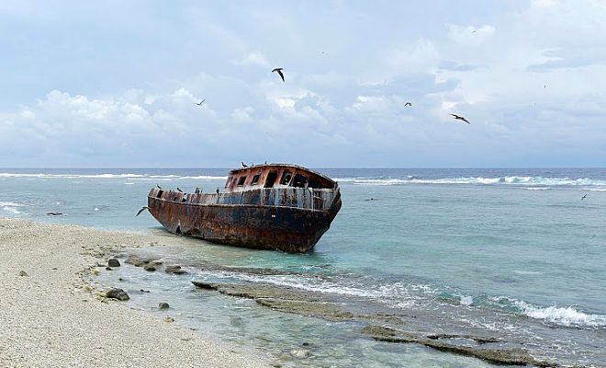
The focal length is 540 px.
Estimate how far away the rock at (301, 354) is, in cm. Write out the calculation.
Edges: (290, 353), (309, 353)
Real span ≈ 30.1 cm
Span in pixels = 309 - 290 = 19 px
Depth = focal length · real span / span in pixels = 540 · 30.1 / 19 = 855.5 cm
